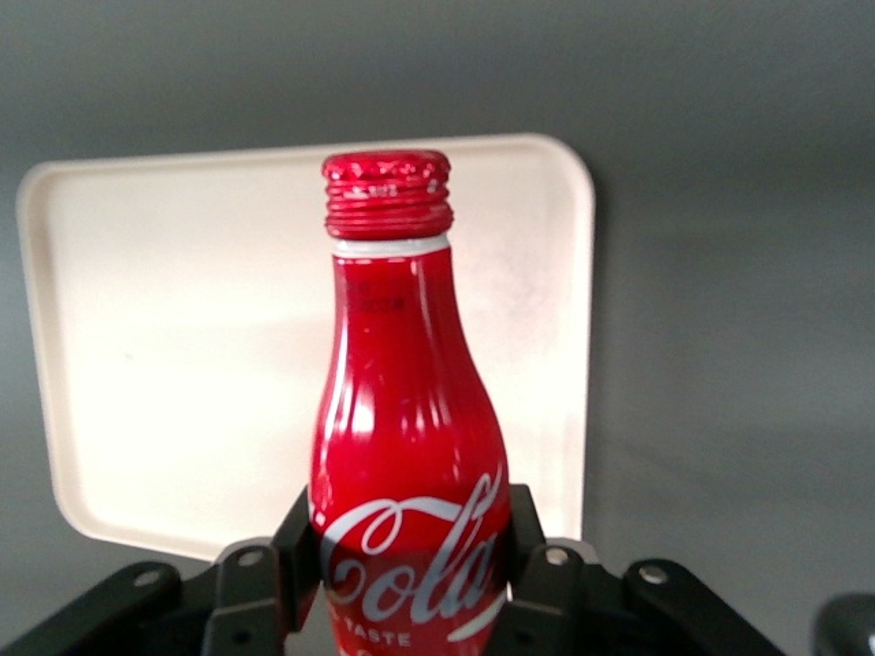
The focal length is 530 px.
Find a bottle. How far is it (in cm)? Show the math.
Location: (408, 488)
Opposite edges: (321, 403), (490, 403)
Size in the image = 490 - 321 = 169 px
True size: about 3.6 cm
Depth = focal length * true size / size in the image = 530 * 3.6 / 169 = 11.3 cm
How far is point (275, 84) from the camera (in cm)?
31.3
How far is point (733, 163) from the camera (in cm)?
25.7
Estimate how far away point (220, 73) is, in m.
0.321
